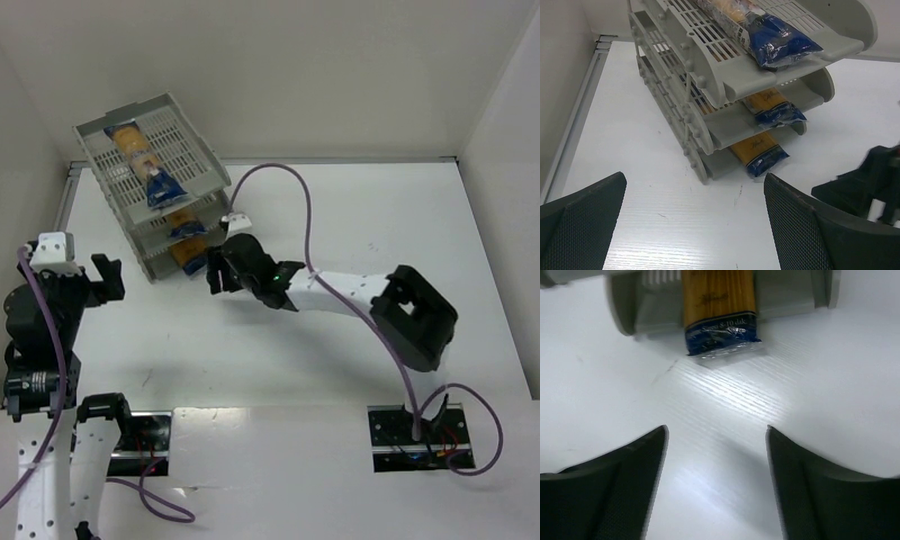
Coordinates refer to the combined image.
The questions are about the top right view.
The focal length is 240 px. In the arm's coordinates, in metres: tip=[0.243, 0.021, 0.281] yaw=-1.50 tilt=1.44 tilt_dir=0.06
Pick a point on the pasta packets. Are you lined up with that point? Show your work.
Pasta packets: pixel (777, 39)
Spot straight below the gripper: (686, 251)
Gap right in the picture ≈ 0.088 m
Gap up in the picture ≈ 0.183 m
Picture right, in the arm's axes = (cos(yaw), sin(yaw)) = (cos(-1.50), sin(-1.50)) = (0.071, -0.997)
Picture up, in the arm's axes = (-sin(yaw), cos(yaw)) = (0.997, 0.071)
Move = gap right · picture right + gap up · picture up = 0.088 · (0.071, -0.997) + 0.183 · (0.997, 0.071) = (0.189, -0.075) m
New position = tip + move = (0.243, 0.021) + (0.189, -0.075) = (0.432, -0.054) m
Distance to move = √(0.189² + (-0.075)²) = 0.203 m
Lined up (within 0.02 m)? 0.203 ≥ 0.02, so no
